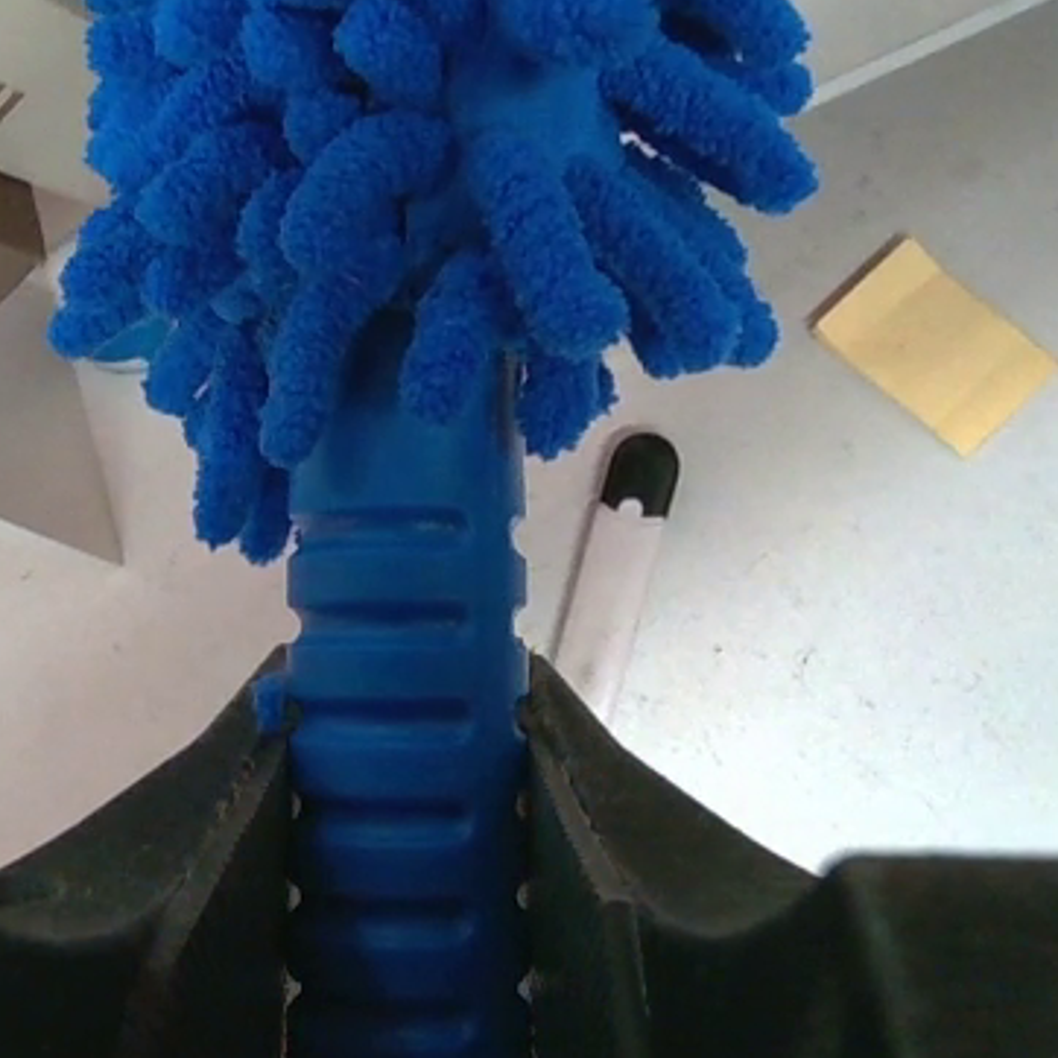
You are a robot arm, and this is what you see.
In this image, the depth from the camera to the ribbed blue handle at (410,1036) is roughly 10.2 cm.
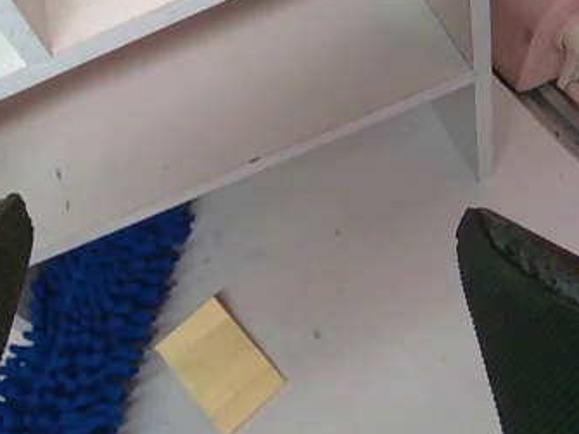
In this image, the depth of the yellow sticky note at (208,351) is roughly 45.2 cm.
